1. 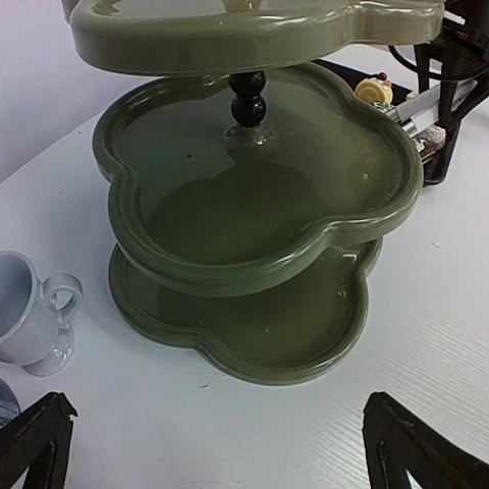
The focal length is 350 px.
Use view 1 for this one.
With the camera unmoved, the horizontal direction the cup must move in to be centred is right.
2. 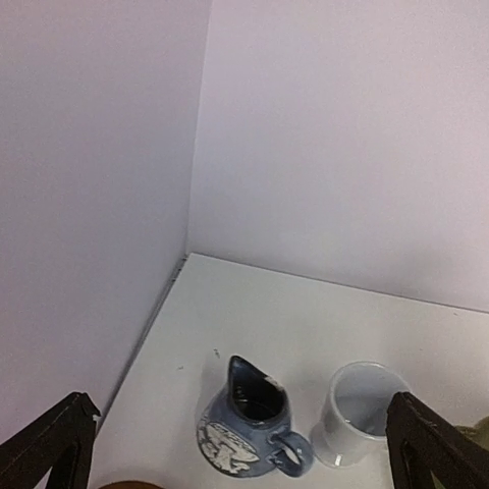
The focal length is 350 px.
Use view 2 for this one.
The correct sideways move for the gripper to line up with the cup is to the right.
